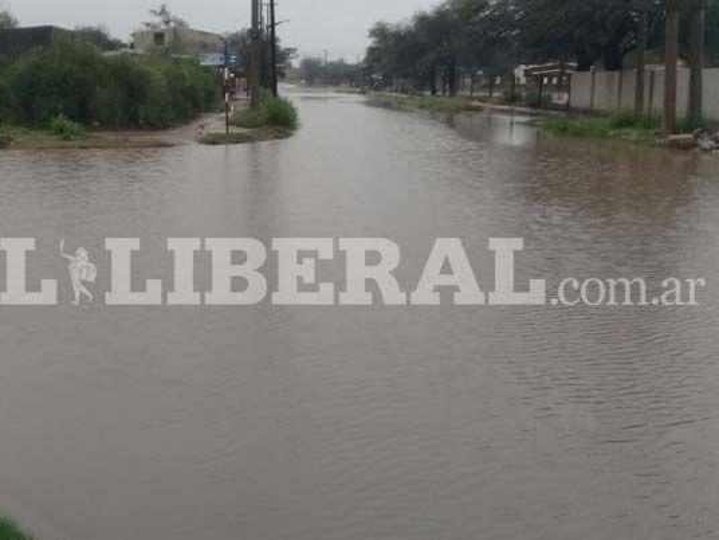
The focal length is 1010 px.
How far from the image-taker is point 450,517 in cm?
515

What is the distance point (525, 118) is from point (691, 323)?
142ft

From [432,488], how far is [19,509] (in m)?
2.17

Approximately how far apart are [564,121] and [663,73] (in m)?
4.71

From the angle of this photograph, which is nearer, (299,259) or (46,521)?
(46,521)

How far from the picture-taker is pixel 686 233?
13.8m

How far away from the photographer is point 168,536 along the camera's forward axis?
486 cm

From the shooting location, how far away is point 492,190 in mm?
18615

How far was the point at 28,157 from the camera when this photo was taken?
24.1 m

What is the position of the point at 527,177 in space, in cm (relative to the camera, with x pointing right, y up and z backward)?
(349, 191, -2103)

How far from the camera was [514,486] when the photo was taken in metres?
5.51

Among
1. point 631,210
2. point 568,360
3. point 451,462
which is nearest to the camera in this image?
point 451,462

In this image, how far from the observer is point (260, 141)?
30.7m

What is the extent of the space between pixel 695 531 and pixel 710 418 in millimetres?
1700

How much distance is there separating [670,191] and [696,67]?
47.7ft

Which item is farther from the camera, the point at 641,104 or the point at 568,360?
the point at 641,104

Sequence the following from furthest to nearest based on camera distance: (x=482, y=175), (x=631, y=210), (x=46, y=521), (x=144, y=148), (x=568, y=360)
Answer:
(x=144, y=148), (x=482, y=175), (x=631, y=210), (x=568, y=360), (x=46, y=521)

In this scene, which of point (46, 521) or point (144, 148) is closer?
point (46, 521)

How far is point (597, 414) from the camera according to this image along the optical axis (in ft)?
21.8

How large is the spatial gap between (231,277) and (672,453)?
220 inches

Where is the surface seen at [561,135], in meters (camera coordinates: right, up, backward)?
(7.41, 4.96, -37.33)

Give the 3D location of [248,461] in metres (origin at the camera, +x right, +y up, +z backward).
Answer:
(-0.64, -1.10, -5.76)

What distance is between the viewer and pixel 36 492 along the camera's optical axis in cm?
526
